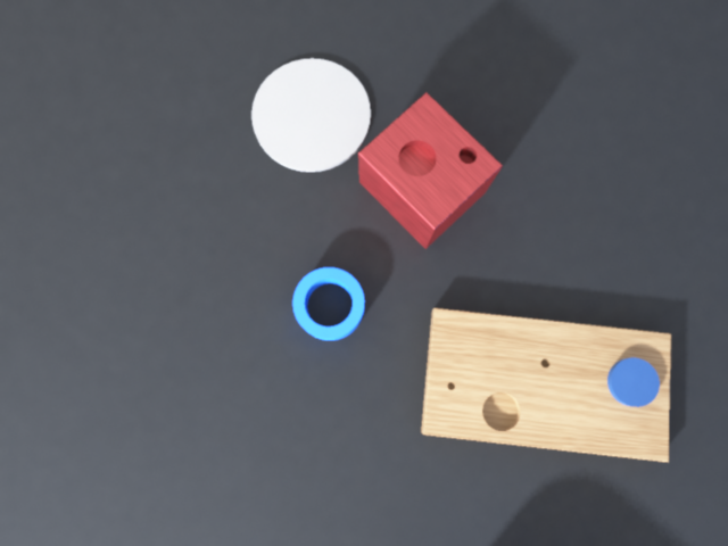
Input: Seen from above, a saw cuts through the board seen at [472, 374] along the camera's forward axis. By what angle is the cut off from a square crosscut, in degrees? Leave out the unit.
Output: 6
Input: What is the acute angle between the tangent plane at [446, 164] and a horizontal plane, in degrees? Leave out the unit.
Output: 0
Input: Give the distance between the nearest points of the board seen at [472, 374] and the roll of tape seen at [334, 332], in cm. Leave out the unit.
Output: 5
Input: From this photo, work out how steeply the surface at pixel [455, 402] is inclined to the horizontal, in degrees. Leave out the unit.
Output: 0
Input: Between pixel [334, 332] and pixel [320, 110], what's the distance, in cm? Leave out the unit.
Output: 16
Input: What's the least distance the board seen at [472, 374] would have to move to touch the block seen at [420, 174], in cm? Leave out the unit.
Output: 4
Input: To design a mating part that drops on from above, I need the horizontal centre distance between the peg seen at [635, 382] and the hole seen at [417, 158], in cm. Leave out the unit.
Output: 20
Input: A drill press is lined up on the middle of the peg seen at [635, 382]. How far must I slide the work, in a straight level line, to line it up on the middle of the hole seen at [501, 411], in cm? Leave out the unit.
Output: 9
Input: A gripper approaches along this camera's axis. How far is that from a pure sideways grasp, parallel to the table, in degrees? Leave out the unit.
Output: 80
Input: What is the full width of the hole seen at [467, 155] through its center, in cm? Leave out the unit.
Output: 1
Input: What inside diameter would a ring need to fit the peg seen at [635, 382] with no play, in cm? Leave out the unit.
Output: 3
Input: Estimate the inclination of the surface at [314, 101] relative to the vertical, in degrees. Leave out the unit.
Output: 90
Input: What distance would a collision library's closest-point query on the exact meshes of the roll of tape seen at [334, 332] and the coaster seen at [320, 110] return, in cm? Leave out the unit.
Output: 7
